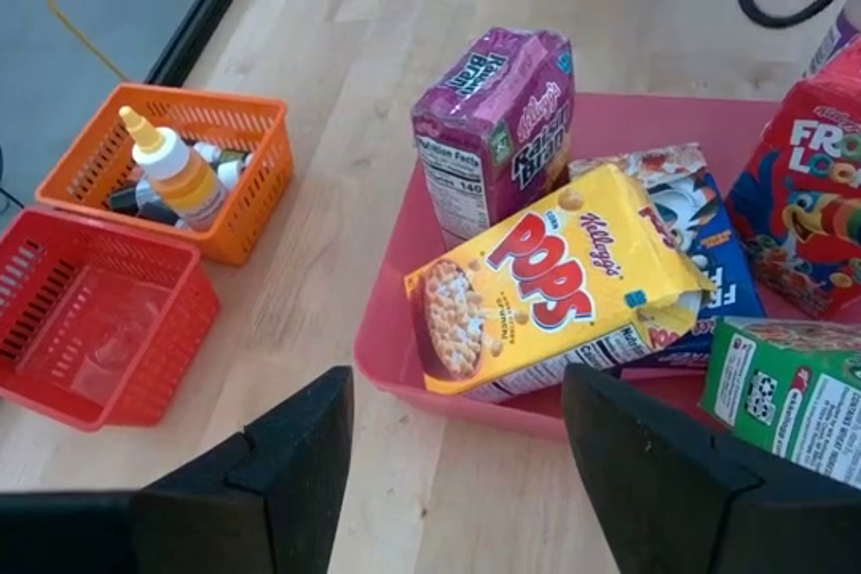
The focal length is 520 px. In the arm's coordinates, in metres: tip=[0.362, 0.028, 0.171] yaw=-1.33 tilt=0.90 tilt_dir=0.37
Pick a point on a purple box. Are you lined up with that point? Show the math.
Purple box: pixel (493, 114)
Spot straight below the gripper: (484, 507)
Gap right in the picture ≈ 0.019 m
Gap up in the picture ≈ 0.133 m
Picture right, in the arm's axes = (cos(yaw), sin(yaw)) = (cos(-1.33), sin(-1.33)) = (0.238, -0.971)
Picture up, in the arm's axes = (-sin(yaw), cos(yaw)) = (0.971, 0.238)
Move = gap right × picture right + gap up × picture up = 0.019 × (0.238, -0.971) + 0.133 × (0.971, 0.238) = (0.134, 0.013) m
Target = tip + move = (0.362, 0.028) + (0.134, 0.013) = (0.496, 0.041) m
Length of the move = √(0.134² + 0.013²) = 0.135 m
Lined up (within 0.02 m)? 0.135 ≥ 0.02, so no
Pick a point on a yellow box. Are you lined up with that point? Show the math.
Yellow box: pixel (571, 287)
Spot straight below the gripper: (484, 507)
Gap right in the picture ≈ 0.046 m
Gap up in the picture ≈ 0.075 m
Picture right, in the arm's axes = (cos(yaw), sin(yaw)) = (cos(-1.33), sin(-1.33)) = (0.238, -0.971)
Picture up, in the arm's axes = (-sin(yaw), cos(yaw)) = (0.971, 0.238)
Move = gap right × picture right + gap up × picture up = 0.046 × (0.238, -0.971) + 0.075 × (0.971, 0.238) = (0.084, -0.027) m
Target = tip + move = (0.362, 0.028) + (0.084, -0.027) = (0.446, 0.001) m
Length of the move = √(0.084² + (-0.027)²) = 0.088 m
Lined up (within 0.02 m)? 0.088 ≥ 0.02, so no
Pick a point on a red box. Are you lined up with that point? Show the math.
Red box: pixel (820, 196)
Spot straight below the gripper: (484, 507)
Gap right in the picture ≈ 0.155 m
Gap up in the picture ≈ 0.108 m
Picture right, in the arm's axes = (cos(yaw), sin(yaw)) = (cos(-1.33), sin(-1.33)) = (0.238, -0.971)
Picture up, in the arm's axes = (-sin(yaw), cos(yaw)) = (0.971, 0.238)
Move = gap right × picture right + gap up × picture up = 0.155 × (0.238, -0.971) + 0.108 × (0.971, 0.238) = (0.142, -0.125) m
Target = tip + move = (0.362, 0.028) + (0.142, -0.125) = (0.504, -0.097) m
Length of the move = √(0.142² + (-0.125)²) = 0.189 m
Lined up (within 0.02 m)? 0.189 ≥ 0.02, so no
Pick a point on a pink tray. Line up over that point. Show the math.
Pink tray: pixel (621, 121)
Spot straight below the gripper: (484, 507)
Gap right in the picture ≈ 0.094 m
Gap up in the picture ≈ 0.191 m
Picture right, in the arm's axes = (cos(yaw), sin(yaw)) = (cos(-1.33), sin(-1.33)) = (0.238, -0.971)
Picture up, in the arm's axes = (-sin(yaw), cos(yaw)) = (0.971, 0.238)
Move = gap right × picture right + gap up × picture up = 0.094 × (0.238, -0.971) + 0.191 × (0.971, 0.238) = (0.208, -0.046) m
Target = tip + move = (0.362, 0.028) + (0.208, -0.046) = (0.570, -0.018) m
Length of the move = √(0.208² + (-0.046)²) = 0.213 m
Lined up already (within 0.02 m)? 0.213 ≥ 0.02, so no
